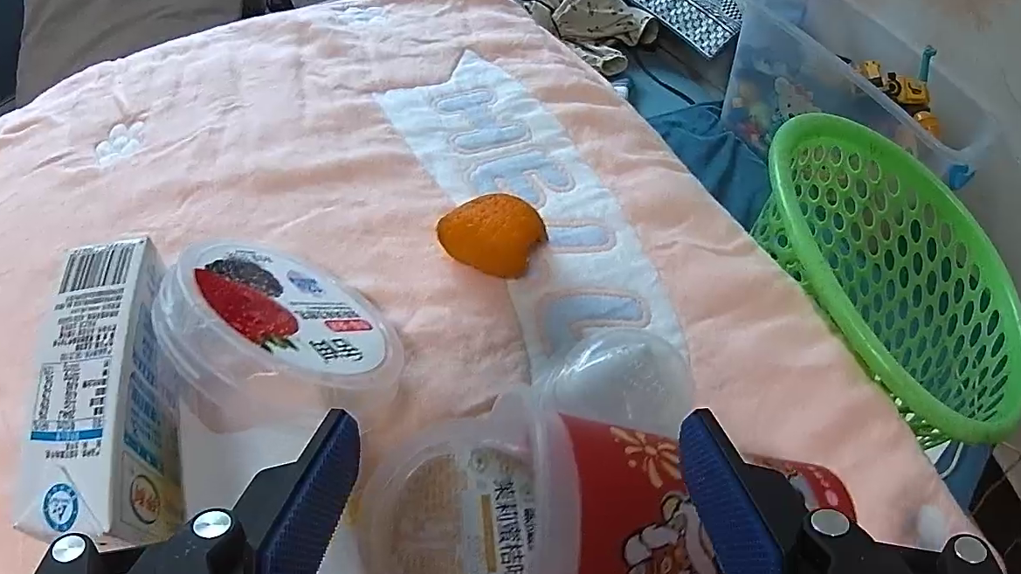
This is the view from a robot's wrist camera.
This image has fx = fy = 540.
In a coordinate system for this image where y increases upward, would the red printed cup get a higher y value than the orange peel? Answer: No
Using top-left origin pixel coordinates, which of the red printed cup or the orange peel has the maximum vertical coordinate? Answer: The red printed cup
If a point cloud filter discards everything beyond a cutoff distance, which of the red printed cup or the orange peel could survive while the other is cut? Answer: The red printed cup
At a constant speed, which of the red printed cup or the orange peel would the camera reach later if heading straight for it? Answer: The orange peel
